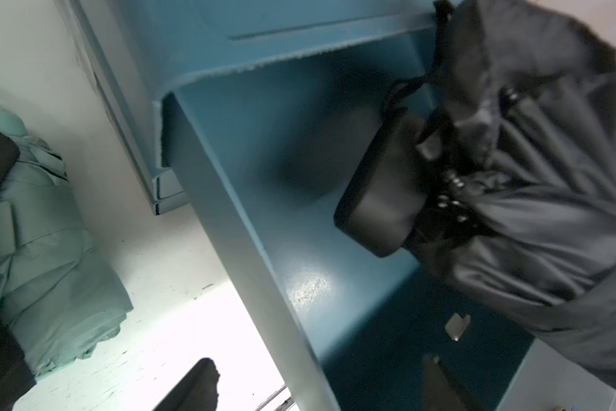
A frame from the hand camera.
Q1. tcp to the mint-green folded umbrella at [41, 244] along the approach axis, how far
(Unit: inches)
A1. Approx. 3.4 in

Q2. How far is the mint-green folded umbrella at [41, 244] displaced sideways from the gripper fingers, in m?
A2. Left: 0.172 m

